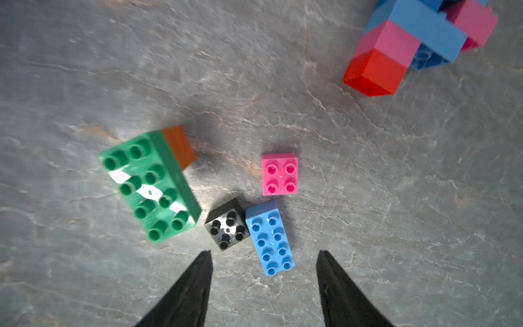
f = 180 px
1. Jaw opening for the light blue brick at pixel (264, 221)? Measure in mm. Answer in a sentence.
Measured across, the light blue brick at pixel (264, 221) comes to 31 millimetres.
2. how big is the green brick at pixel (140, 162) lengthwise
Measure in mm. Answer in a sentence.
The estimate for the length of the green brick at pixel (140, 162) is 60 millimetres.
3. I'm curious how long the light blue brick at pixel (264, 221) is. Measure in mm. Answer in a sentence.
The length of the light blue brick at pixel (264, 221) is about 66 millimetres.
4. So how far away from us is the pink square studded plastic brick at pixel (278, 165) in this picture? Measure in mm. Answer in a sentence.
Relative to the camera, the pink square studded plastic brick at pixel (278, 165) sits at a depth of 159 millimetres.
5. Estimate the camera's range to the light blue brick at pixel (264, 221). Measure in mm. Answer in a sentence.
The light blue brick at pixel (264, 221) sits 171 millimetres from the camera.
